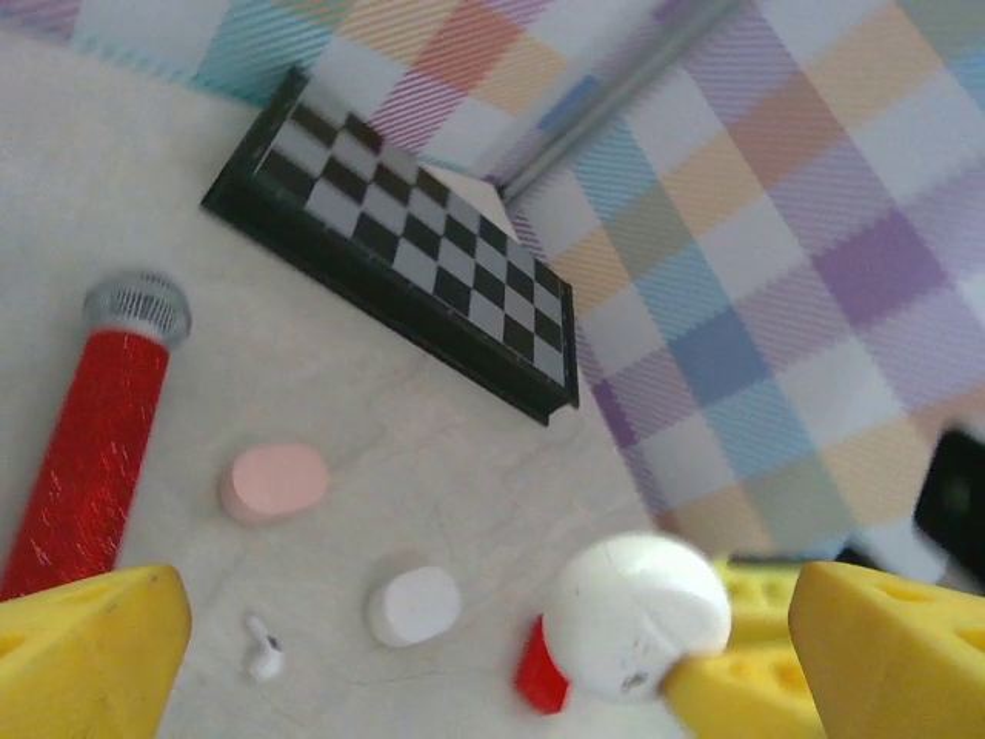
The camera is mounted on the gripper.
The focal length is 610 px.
Prompt: To tow the red microphone toward the nearer side edge of the picture, do you pull it left?
Response: yes

Prompt: Drag the red microphone horizontally toward the nearest side edge of the frame. Which of its sides is at the front, right or left?
Response: left

